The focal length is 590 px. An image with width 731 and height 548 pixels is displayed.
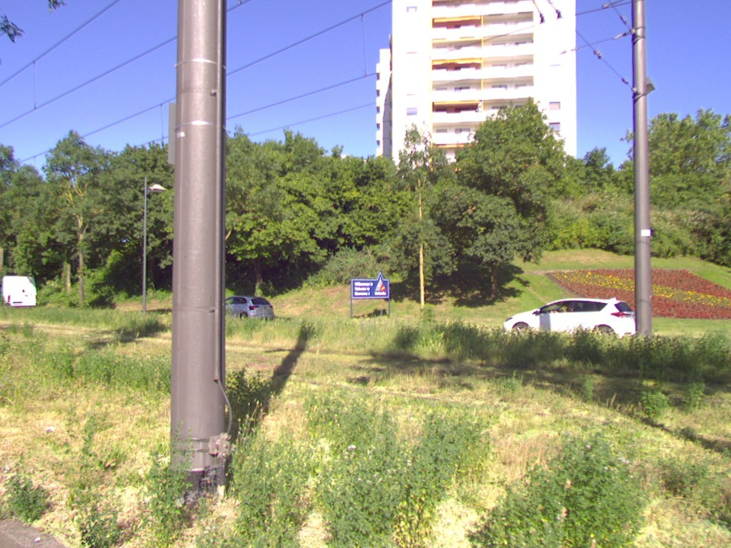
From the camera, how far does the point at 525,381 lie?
339 inches

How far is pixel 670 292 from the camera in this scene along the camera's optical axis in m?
32.9

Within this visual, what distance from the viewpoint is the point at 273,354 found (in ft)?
40.1

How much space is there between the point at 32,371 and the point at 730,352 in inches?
418

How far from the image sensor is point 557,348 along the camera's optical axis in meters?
11.2

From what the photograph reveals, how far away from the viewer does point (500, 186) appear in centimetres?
2984

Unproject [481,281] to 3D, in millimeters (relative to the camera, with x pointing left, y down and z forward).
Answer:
(-6781, 439, 35344)

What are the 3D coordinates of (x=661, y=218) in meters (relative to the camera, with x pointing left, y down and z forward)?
(-19.83, -3.61, 41.37)

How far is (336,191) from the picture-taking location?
40.9 metres

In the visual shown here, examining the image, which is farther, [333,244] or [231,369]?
[333,244]

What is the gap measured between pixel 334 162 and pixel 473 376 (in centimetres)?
3702

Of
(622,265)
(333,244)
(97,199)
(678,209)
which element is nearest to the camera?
(97,199)

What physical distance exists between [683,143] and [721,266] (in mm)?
25830

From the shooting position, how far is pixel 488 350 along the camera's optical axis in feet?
37.7

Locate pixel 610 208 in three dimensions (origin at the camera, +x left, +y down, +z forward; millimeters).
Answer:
(-16905, -4401, 42331)

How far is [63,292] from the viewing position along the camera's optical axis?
53898mm

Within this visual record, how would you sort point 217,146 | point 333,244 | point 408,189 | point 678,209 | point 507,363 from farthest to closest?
point 678,209 > point 333,244 > point 408,189 > point 507,363 > point 217,146

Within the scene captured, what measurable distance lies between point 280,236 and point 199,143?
105ft

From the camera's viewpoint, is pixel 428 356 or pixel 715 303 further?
pixel 715 303

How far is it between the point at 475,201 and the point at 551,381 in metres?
20.4

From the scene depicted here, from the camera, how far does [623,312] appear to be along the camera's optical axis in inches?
717

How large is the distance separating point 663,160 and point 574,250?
26698 millimetres

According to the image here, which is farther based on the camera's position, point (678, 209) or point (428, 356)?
point (678, 209)
